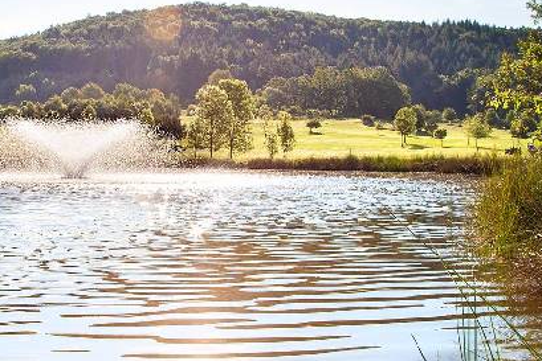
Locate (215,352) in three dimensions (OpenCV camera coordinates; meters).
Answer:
(-0.55, 1.67, 7.86)

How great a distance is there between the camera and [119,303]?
1034cm

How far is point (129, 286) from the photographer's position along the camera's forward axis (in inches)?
463

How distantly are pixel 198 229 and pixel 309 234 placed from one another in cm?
288

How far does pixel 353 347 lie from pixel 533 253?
180 inches

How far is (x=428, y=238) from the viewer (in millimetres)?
19052

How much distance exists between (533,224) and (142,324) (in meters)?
7.79

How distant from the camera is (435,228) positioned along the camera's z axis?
2145 cm

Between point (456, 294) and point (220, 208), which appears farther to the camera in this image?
point (220, 208)

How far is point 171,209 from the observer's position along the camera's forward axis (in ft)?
89.0

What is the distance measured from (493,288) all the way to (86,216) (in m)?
14.8

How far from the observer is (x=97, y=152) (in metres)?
65.8

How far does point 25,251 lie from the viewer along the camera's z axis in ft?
51.3

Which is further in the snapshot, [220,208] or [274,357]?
[220,208]

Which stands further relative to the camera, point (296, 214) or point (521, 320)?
point (296, 214)

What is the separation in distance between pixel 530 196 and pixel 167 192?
2483 centimetres

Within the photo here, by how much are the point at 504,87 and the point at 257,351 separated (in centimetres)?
1994

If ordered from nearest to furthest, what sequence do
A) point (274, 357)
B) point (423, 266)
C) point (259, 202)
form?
point (274, 357), point (423, 266), point (259, 202)

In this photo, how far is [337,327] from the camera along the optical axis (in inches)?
366

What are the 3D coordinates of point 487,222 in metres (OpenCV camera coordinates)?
(4.05, 0.80, 16.25)

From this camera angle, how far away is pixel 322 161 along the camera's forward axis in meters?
71.2

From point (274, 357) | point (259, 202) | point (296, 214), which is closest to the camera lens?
point (274, 357)

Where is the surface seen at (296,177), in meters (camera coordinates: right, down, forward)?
(1.60, -0.18, 55.83)
